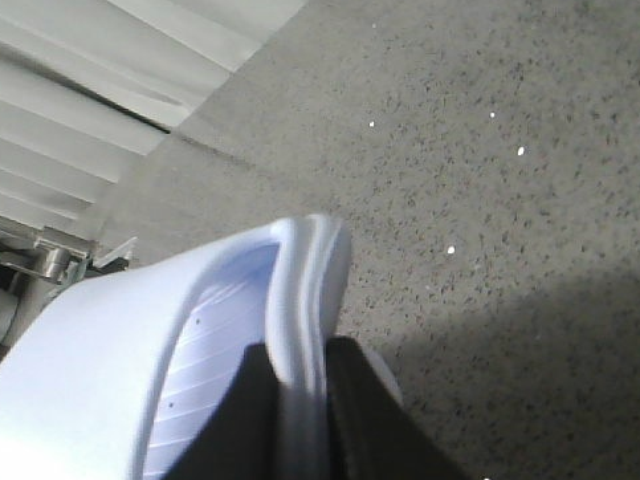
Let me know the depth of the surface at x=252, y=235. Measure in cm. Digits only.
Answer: 14.3
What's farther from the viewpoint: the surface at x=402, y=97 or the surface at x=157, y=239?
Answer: surface at x=157, y=239
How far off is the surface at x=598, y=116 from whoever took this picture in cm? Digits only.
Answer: 30.0
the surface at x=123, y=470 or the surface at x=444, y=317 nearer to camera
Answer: surface at x=123, y=470
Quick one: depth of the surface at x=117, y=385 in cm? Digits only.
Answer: 14.4
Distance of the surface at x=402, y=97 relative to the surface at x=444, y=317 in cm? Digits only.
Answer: 18.1
